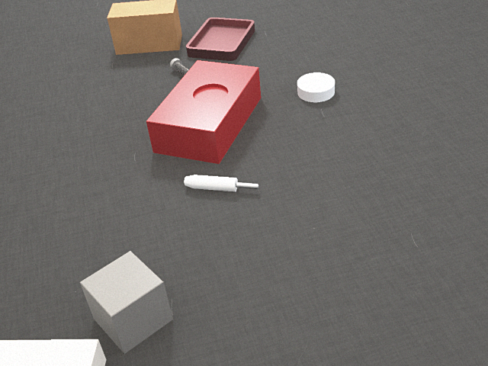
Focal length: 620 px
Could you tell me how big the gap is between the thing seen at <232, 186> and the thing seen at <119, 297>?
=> Approx. 10 cm
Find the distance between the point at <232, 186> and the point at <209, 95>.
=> Approx. 10 cm
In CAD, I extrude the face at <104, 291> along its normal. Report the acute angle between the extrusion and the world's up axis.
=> Approx. 0 deg
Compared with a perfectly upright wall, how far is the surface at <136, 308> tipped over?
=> Approx. 0 deg
